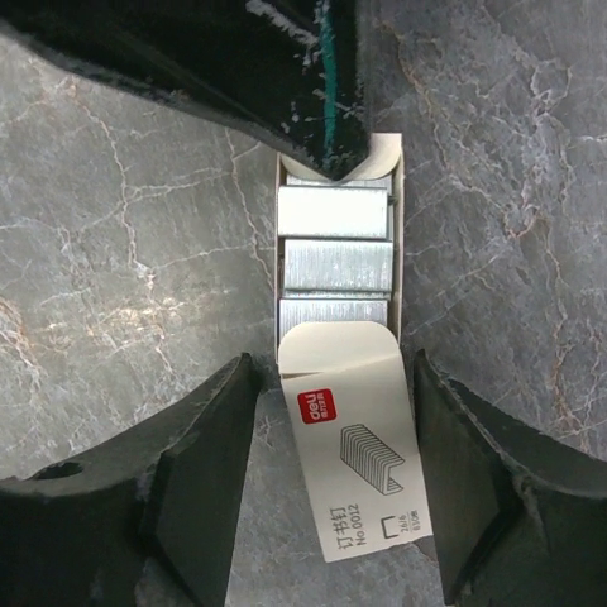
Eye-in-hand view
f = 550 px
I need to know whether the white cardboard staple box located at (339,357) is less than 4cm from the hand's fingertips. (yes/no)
yes
